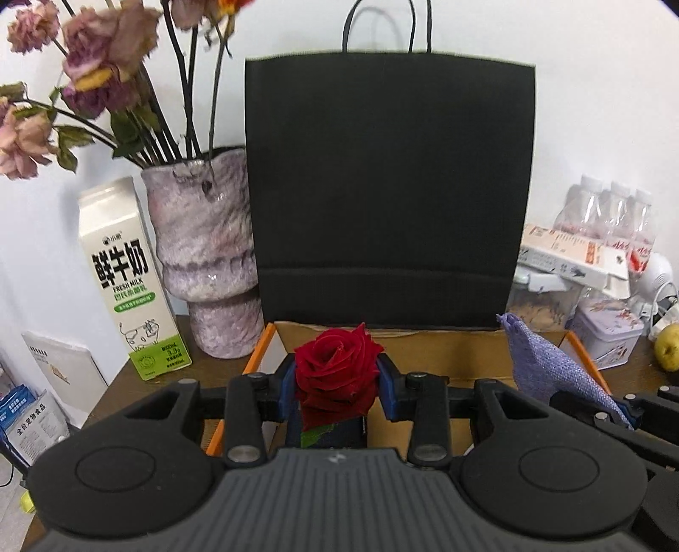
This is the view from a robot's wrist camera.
Let me know whether the mottled lilac vase near <207, 255> is farther from the camera than 610 mm.
a. Yes b. No
b
Can you measure the matte black paper bag near <386, 186> to the mottled lilac vase near <207, 255>?
a. 30 mm b. 55 mm c. 99 mm d. 178 mm
d
Depth to the matte black paper bag near <386, 186>, please.
a. 141 mm b. 254 mm
b
Give the depth of the open cardboard box near <446, 351> relative to the camera.
a. 306 mm b. 582 mm
a
Tell me how far it is between the white gable-topped milk carton near <127, 280> and the open cardboard box near <446, 351>.
a. 339 mm b. 213 mm
a
Tell which is farther away: the point at <567, 399> or the white gable-topped milk carton near <127, 280>.
a. the point at <567, 399> b. the white gable-topped milk carton near <127, 280>
b
Estimate the distance between the camera and the point at <234, 408>.
a. 462 mm b. 256 mm c. 142 mm d. 79 mm
d
